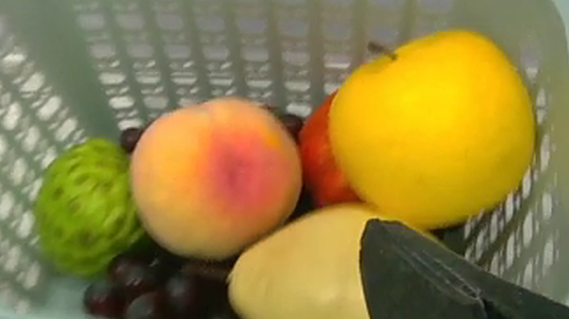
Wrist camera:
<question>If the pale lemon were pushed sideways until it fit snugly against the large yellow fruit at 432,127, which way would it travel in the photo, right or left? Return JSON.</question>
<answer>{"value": "right"}</answer>
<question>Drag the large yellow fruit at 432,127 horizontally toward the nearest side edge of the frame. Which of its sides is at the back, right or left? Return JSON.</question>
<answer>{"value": "left"}</answer>
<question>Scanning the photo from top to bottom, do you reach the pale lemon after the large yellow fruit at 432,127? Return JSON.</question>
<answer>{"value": "yes"}</answer>
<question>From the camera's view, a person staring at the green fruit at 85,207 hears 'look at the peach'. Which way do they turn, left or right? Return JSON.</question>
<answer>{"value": "right"}</answer>
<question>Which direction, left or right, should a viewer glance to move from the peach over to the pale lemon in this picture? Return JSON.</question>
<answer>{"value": "right"}</answer>
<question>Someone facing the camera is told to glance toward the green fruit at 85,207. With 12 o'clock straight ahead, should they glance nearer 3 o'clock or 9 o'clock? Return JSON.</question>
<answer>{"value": "3 o'clock"}</answer>
